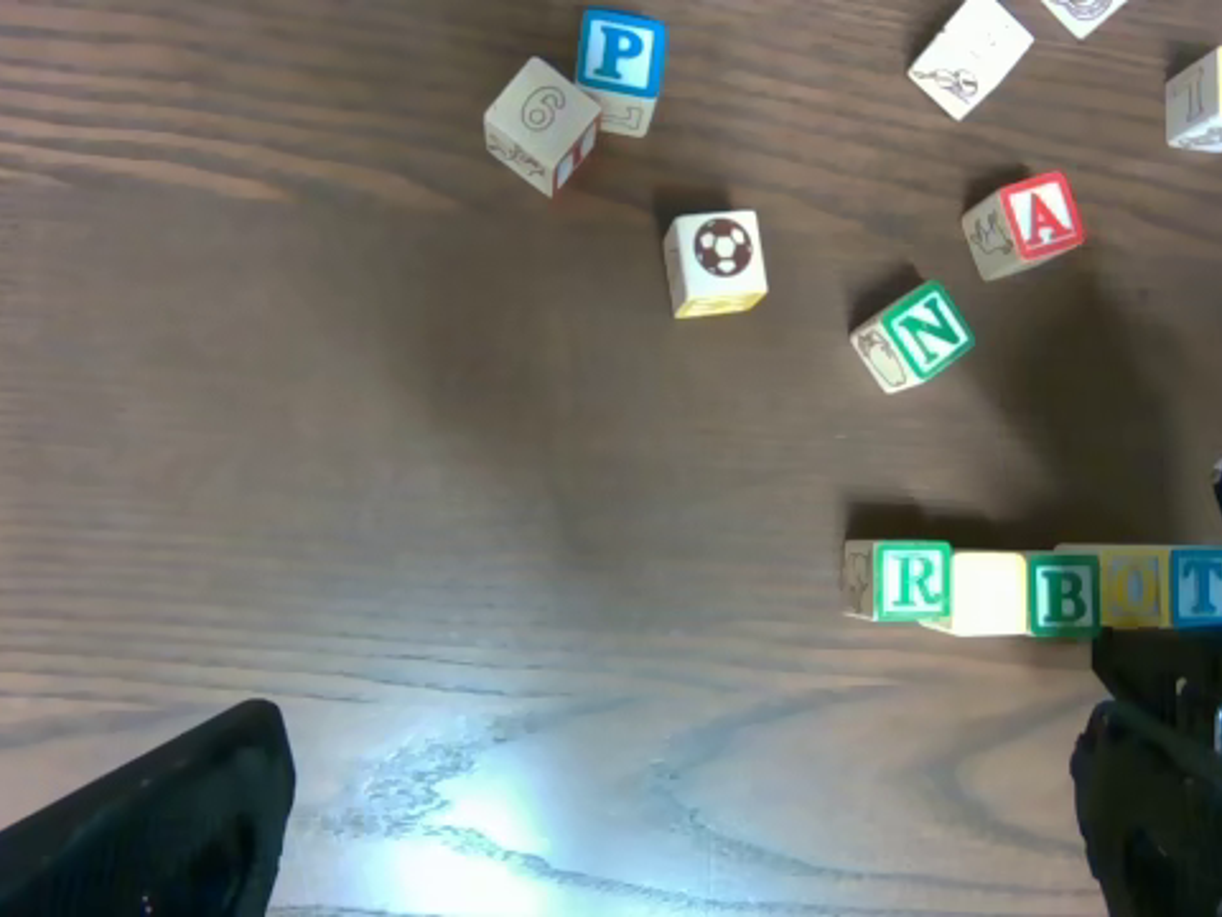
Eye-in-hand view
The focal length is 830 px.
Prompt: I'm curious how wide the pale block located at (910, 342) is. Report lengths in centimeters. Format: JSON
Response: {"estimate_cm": 3.9}

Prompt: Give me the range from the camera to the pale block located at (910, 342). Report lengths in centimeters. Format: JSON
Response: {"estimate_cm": 30.5}

